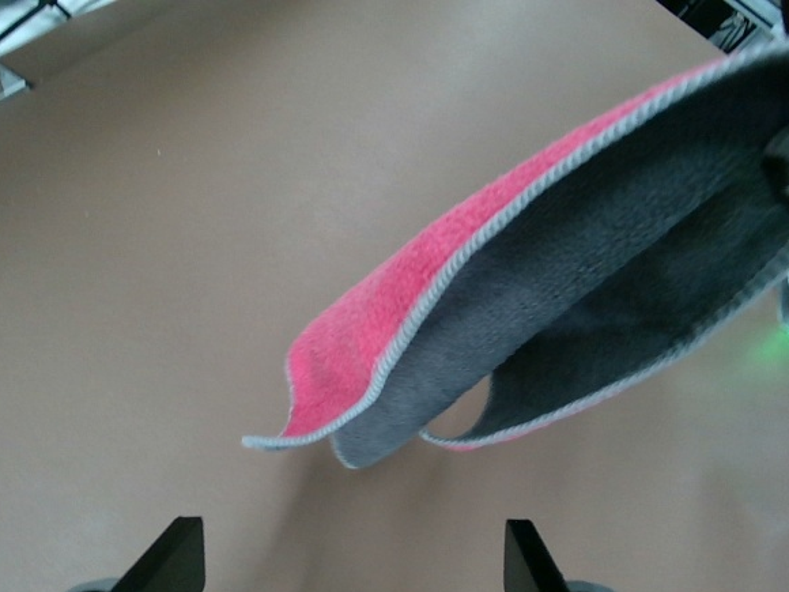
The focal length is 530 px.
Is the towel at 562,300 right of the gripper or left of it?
right

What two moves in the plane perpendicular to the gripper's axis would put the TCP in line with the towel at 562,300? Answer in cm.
Go 8.3 cm to the right and 7.1 cm up.

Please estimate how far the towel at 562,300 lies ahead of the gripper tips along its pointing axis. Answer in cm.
Close to 6.5 cm.

